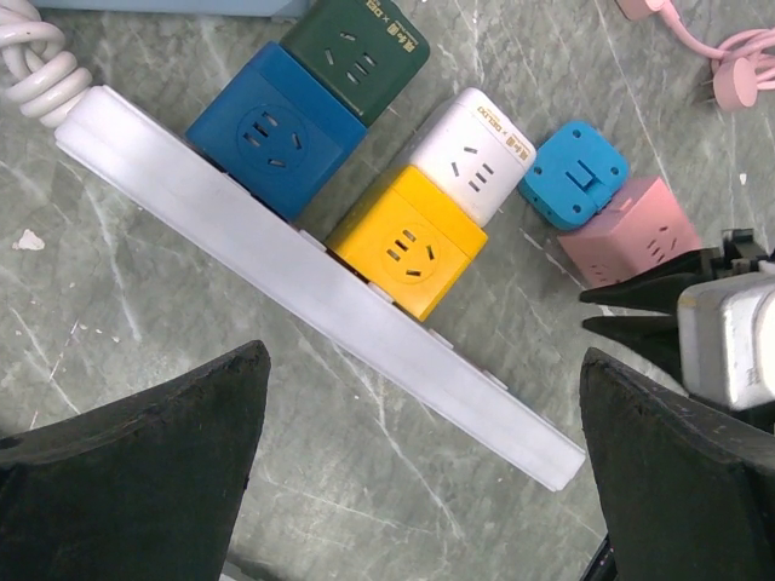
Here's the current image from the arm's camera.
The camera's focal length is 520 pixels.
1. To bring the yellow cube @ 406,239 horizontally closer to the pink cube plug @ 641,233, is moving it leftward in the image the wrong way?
Yes
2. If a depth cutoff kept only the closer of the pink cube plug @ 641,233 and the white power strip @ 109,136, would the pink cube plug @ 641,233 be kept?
No
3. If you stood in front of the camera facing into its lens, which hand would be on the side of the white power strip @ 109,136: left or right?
Right
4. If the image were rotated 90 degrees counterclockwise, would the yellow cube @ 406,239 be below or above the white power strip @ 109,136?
Above
